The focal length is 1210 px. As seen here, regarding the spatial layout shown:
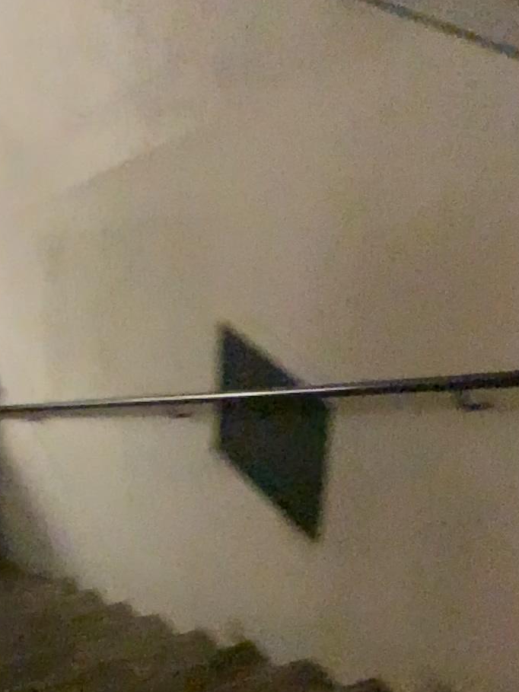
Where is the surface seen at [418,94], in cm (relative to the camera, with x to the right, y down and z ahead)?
(33, -52, 258)

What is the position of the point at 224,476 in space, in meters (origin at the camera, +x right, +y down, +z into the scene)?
(-0.11, 0.40, 3.69)

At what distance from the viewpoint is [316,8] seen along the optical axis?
279 cm

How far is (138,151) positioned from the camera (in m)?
3.65

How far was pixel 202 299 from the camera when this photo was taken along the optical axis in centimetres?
356

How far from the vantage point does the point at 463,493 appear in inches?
108

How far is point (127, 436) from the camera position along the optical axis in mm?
4203

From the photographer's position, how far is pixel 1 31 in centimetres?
432

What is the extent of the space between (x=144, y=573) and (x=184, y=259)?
4.23 feet

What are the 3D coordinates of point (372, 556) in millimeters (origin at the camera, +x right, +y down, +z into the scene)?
(290, 538, 3083)

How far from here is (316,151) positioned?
2919 mm

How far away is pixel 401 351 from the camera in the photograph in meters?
2.82

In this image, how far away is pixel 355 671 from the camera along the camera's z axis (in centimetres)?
324
